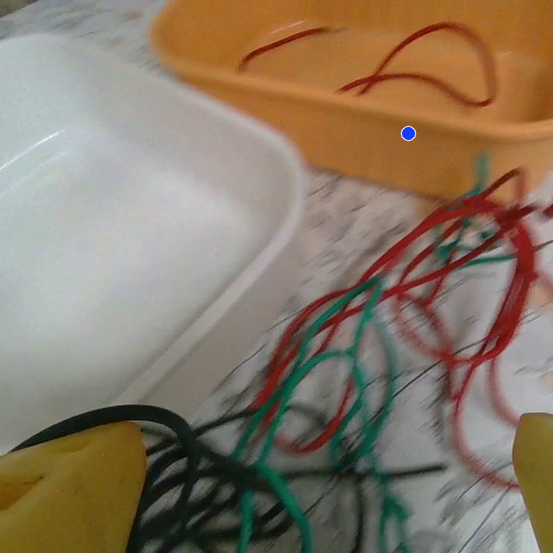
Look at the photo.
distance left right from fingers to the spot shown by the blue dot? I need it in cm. right by 3.8 centimetres
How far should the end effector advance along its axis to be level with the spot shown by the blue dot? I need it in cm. around 14.1 centimetres
